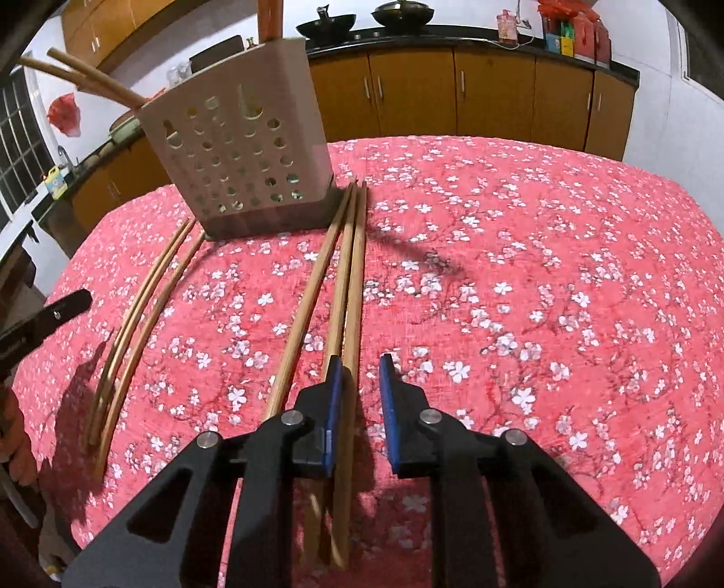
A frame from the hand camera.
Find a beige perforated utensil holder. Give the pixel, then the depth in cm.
(240, 154), 16.2 centimeters
